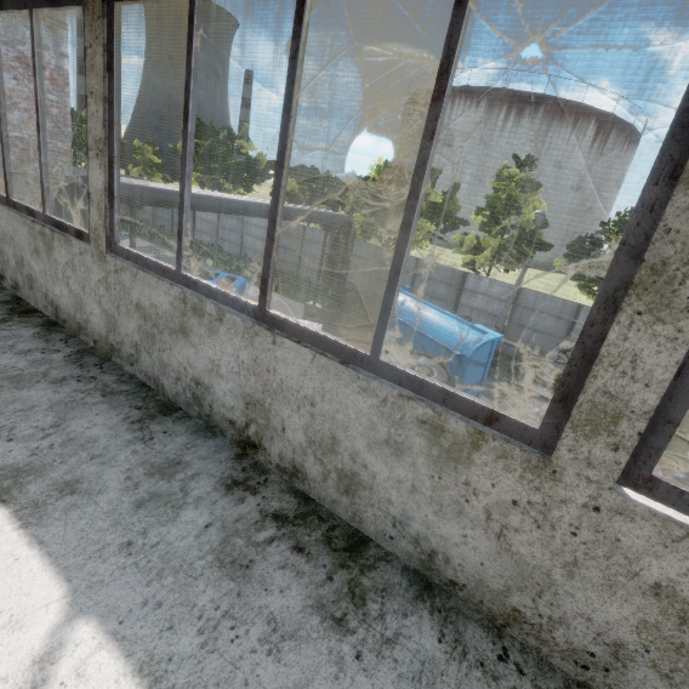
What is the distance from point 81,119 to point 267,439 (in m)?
44.5

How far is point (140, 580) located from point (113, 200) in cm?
231

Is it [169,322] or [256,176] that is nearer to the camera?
[169,322]

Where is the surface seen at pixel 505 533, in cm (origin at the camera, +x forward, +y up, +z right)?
(153, -75, 64)

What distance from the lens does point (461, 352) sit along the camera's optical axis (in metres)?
13.2

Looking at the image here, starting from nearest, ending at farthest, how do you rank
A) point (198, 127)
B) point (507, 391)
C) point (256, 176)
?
point (507, 391) → point (198, 127) → point (256, 176)

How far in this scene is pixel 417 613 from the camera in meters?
1.62

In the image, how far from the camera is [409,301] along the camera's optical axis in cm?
1635

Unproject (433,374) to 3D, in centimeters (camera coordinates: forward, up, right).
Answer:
(937, -72, 219)

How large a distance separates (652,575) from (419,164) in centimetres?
165

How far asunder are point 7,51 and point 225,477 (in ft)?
40.0

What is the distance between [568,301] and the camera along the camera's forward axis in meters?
18.5

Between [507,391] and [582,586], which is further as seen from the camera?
[507,391]

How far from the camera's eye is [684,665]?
4.15 ft

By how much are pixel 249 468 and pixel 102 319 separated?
175 centimetres

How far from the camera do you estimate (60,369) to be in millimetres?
2789

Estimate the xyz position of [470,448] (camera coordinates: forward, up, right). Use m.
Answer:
(1.54, -0.41, 0.51)

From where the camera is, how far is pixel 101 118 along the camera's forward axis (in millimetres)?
2505

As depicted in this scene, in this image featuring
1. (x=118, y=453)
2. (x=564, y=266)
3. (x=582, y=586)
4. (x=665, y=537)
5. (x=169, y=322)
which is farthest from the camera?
(x=564, y=266)

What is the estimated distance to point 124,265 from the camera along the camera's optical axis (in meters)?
2.69

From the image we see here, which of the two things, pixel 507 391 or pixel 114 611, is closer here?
pixel 114 611

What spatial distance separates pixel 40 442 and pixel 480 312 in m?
21.1

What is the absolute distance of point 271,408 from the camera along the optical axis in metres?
2.15
